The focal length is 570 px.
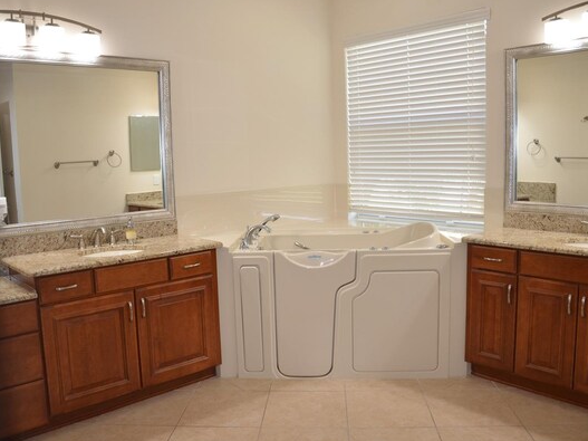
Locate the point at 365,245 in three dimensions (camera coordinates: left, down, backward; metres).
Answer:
(-0.49, 0.17, -3.96)

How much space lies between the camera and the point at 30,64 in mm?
3030

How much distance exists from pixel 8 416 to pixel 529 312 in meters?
2.55

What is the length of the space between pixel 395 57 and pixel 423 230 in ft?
4.27

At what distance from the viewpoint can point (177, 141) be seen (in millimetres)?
3657

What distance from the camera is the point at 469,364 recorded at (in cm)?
331

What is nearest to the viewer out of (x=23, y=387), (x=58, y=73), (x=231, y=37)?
(x=23, y=387)

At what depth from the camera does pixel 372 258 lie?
325cm

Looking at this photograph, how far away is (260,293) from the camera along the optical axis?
3.29 m

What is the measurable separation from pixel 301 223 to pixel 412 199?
848mm

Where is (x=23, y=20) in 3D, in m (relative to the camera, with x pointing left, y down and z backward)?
(1.40, -1.03, -3.00)

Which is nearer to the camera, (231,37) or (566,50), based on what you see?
(566,50)

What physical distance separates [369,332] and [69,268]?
165 centimetres

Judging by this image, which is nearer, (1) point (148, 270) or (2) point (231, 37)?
(1) point (148, 270)

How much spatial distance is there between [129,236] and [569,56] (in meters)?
2.69

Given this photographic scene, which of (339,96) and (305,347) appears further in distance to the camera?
(339,96)

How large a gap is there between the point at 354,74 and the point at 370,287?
1929mm

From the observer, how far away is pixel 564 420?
276 centimetres

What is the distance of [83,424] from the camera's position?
112 inches

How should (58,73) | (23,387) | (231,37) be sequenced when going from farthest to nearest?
(231,37) > (58,73) > (23,387)

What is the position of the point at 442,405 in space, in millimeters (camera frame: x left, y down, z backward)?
(-768, 958, -2953)

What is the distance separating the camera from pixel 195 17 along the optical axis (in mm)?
3718

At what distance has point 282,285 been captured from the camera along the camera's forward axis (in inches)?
129
